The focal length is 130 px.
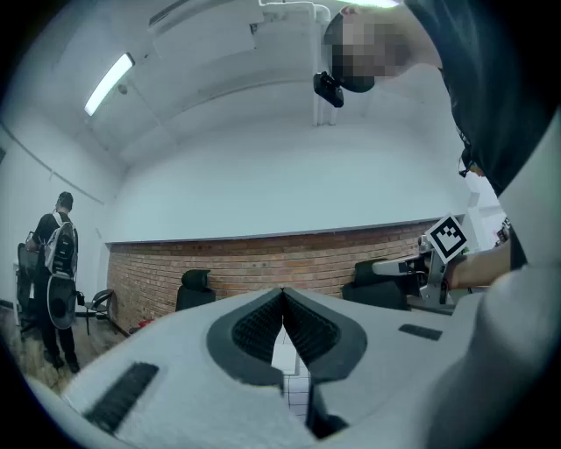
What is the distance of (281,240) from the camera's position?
112.5cm

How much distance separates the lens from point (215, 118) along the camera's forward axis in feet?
5.176

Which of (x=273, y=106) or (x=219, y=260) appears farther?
(x=273, y=106)

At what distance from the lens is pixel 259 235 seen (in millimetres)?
1034

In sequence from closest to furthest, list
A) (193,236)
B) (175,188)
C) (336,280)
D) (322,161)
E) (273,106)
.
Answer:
(336,280)
(193,236)
(322,161)
(175,188)
(273,106)

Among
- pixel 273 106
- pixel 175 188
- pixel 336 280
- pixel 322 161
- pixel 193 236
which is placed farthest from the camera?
pixel 273 106

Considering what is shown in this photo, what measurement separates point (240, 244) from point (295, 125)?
159.9 cm

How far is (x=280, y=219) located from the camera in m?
1.041

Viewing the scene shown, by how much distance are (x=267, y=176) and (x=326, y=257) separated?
89.9cm

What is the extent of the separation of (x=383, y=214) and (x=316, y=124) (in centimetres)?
135.4

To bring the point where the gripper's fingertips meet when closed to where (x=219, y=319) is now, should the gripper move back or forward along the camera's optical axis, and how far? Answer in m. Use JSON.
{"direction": "back", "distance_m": 0.051}

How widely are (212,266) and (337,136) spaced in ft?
6.452

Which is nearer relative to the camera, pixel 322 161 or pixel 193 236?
pixel 193 236

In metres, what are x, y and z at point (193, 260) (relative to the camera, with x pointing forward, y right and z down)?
(1.148, -0.853, 0.376)

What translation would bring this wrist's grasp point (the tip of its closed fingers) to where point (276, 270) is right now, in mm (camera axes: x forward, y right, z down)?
(929, -32, 335)

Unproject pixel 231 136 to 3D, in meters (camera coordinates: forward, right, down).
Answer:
(1.559, -0.649, -1.185)

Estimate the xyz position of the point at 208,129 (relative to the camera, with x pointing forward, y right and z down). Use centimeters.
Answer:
(171.2, -114.6, -151.0)

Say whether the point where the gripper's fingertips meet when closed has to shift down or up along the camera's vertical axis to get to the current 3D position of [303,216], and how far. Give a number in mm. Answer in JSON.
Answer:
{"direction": "up", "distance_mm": 107}

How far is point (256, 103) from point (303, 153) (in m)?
1.110

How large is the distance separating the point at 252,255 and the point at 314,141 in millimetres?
1386

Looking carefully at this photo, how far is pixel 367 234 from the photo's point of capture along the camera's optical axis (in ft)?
3.433

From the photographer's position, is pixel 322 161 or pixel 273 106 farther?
pixel 273 106

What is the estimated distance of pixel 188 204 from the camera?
1.221 meters

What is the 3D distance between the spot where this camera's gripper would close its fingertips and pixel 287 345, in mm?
699

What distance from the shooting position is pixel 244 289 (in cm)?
100.6

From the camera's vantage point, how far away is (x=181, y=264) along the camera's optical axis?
45.21 inches

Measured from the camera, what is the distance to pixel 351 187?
1.078 m
